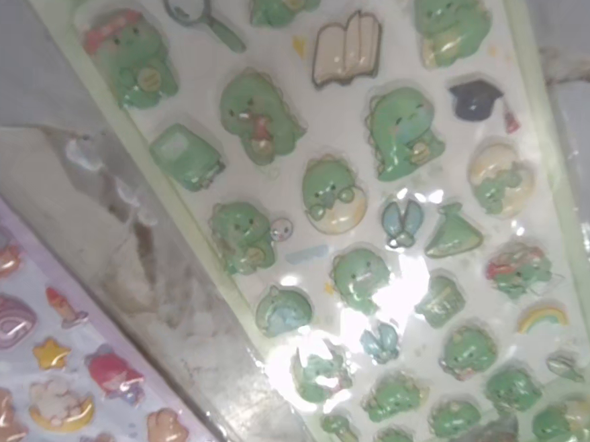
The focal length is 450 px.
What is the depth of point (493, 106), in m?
0.11
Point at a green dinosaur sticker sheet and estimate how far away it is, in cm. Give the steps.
Position in the image: (307, 65)
Opposite edges: (184, 232), (527, 15)
Span in the image = √((527 − 184)² + (232 − 15)²) = 406 px
Real span ≈ 9.4 cm
Distance = focal length × real span ÷ span in the image = 450 × 9.4 ÷ 406 = 10.4 cm
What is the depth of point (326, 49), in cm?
10.1
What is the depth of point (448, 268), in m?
0.13
